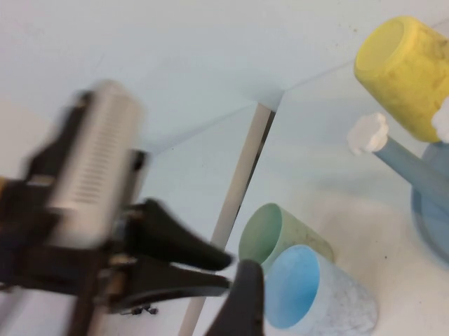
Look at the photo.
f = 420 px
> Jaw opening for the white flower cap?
0.026 m
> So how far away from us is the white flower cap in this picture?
0.269 m
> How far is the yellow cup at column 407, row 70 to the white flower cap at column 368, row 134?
0.067 m
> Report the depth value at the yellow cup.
0.299 m
